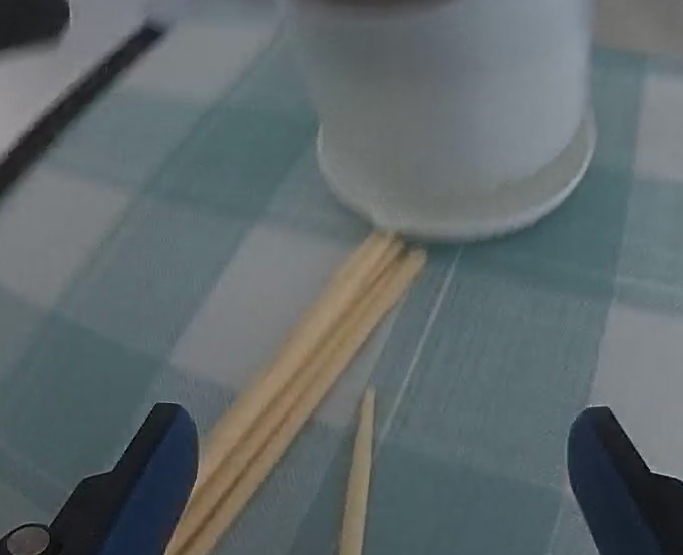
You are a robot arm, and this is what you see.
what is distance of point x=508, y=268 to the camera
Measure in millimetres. Its depth is about 223 mm.
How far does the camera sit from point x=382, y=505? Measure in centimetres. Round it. Roughly 18 cm.
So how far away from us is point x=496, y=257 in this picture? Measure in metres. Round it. Estimated at 0.23 m.
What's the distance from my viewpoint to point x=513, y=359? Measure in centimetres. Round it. Approximately 20 cm.
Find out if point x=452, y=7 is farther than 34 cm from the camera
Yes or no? no
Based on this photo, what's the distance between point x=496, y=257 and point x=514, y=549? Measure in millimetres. Close to 108 mm.
